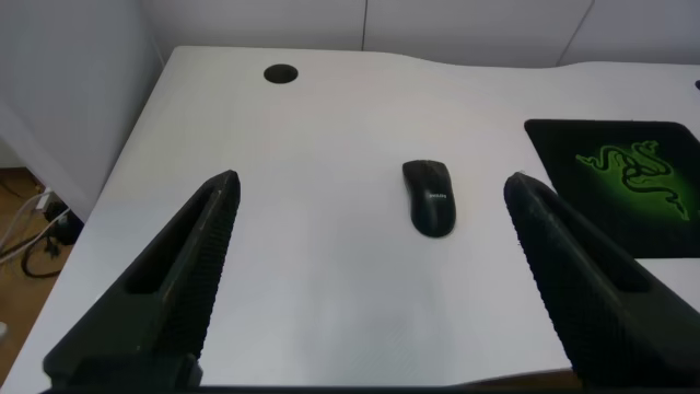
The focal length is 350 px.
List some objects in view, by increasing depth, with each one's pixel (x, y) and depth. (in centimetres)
- black computer mouse: [429, 184], 43.0 cm
- black green mouse pad: [639, 182], 49.7 cm

